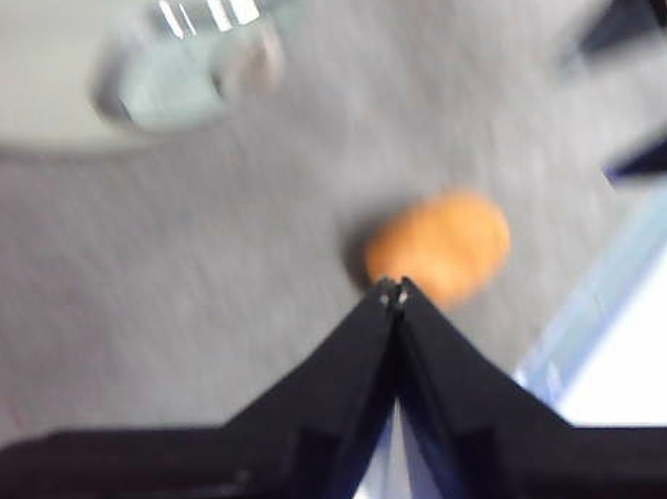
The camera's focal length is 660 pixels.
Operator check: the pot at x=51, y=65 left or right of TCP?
Pretty sure it's left.
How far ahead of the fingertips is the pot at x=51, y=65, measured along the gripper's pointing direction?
About 13.3 centimeters along the axis.
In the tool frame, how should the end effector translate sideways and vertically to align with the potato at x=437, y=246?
You'd move 2.4 centimeters to the right and 9.7 centimeters down.
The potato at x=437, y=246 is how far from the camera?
About 36.5 centimeters.
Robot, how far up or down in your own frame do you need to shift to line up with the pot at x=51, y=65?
Jog 2.0 centimeters up.
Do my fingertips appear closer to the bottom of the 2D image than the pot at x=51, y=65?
Yes.
